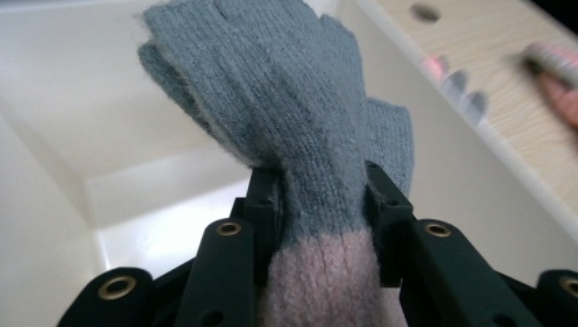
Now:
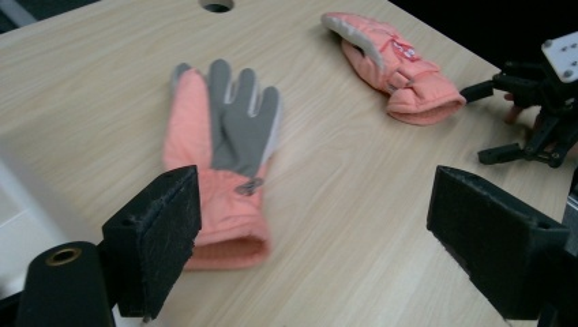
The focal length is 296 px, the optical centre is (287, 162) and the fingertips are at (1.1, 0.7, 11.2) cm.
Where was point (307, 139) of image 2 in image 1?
[498, 147]
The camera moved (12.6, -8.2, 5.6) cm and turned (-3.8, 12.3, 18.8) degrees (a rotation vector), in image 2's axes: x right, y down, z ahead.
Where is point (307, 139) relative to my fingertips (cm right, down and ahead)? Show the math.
In image 1: (498, 147)
Lens distortion: small
Without the rotation = (498, 147) rotated by (3.8, -12.3, -18.8) degrees = (400, 79)
Parallax in x = 400 - 307 = 93 px
Pixels from centre = 400 - 287 = 113 px
Depth = (focal length × move right - pixels from centre × move ahead) / parallax = (296 × 12.6 - 113 × 5.6) / 93 = (3729.6 - 632.8) / 93 = 3096.8 / 93 = 33.3 cm
Right of the camera = (x - centre x) × depth / focal length = (307 - 287) × 33.3 / 296 = 2.2 cm
Down from the camera = (y - centre y) × depth / focal length = (139 - 162) × 33.3 / 296 = -2.6 cm
From the fingertips = (right, down, depth) - fingertips = (2.2, -2.6, 33.3) - (1.1, 0.7, 11.2) = (1.1, -3.3, 22.1) cm
Between the fingers? no
